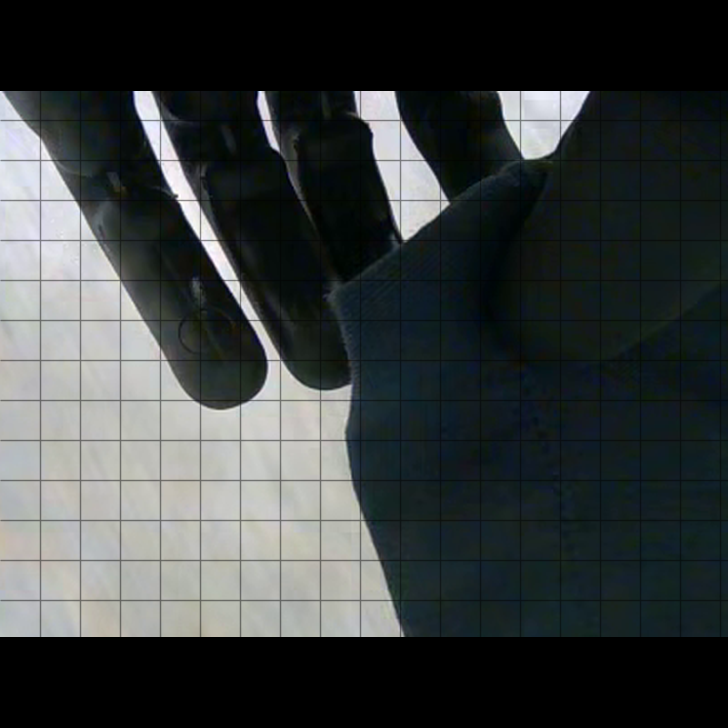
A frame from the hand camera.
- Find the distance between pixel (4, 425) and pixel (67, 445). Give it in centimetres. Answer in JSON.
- {"answer_cm": 5.7}
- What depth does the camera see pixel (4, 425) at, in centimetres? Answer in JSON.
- {"answer_cm": 60.6}
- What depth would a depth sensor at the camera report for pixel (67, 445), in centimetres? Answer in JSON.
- {"answer_cm": 59.9}
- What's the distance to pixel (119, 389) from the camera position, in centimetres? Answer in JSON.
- {"answer_cm": 62.1}
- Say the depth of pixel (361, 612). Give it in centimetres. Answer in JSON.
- {"answer_cm": 54.6}
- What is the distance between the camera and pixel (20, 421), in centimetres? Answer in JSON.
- {"answer_cm": 60.7}
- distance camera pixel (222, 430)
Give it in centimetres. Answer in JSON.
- {"answer_cm": 60.7}
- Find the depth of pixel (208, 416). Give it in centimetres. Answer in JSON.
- {"answer_cm": 61.2}
